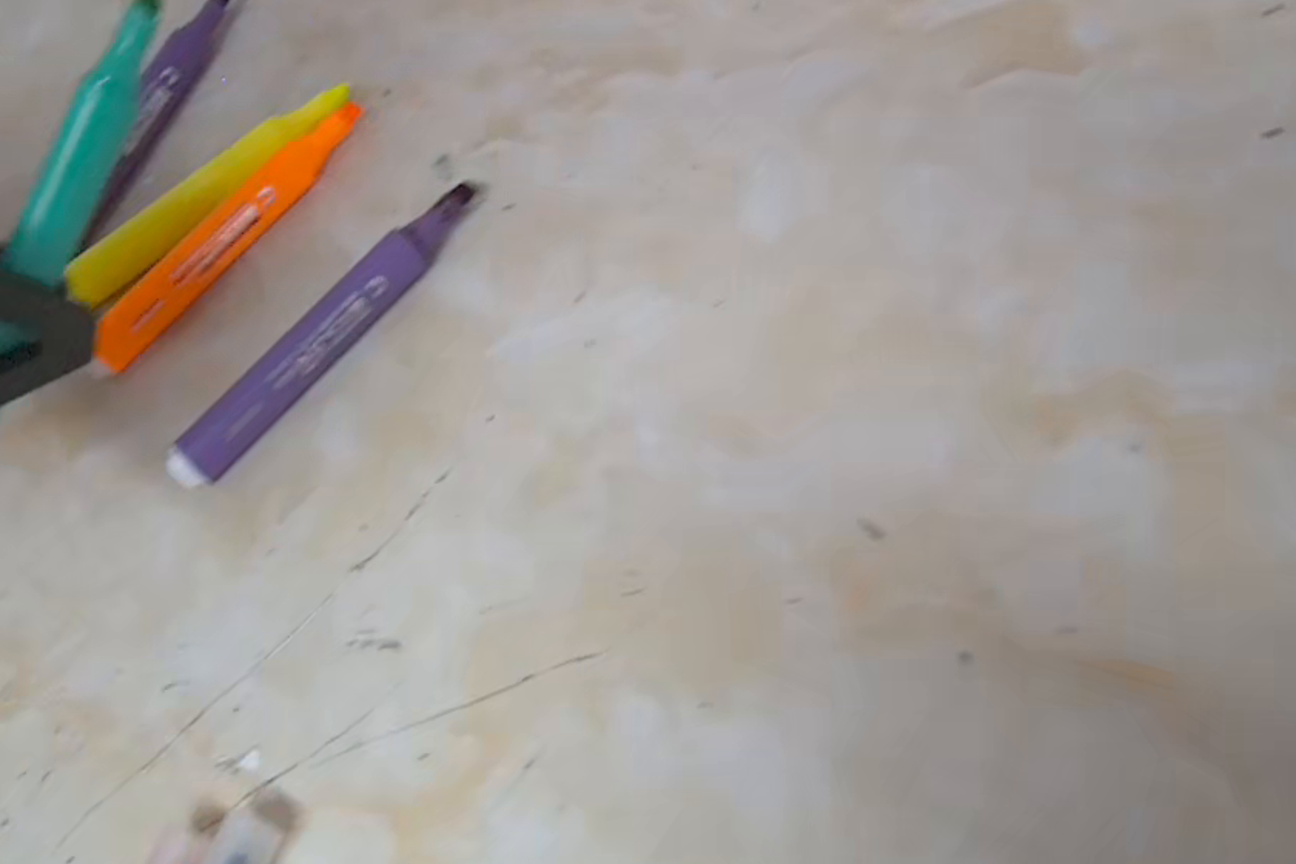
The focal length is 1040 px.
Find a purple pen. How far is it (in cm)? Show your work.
Pixel: (387, 268)
Edge pixels: (177, 480), (475, 183)
Size in the image = √((475 − 177)² + (480 − 183)²) = 421 px
Real size ≈ 12.7 cm
Distance = focal length × real size ÷ size in the image = 1040 × 12.7 ÷ 421 = 31.4 cm
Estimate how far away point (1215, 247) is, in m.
0.24
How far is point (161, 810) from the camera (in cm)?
28.7
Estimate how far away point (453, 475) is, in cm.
29.6
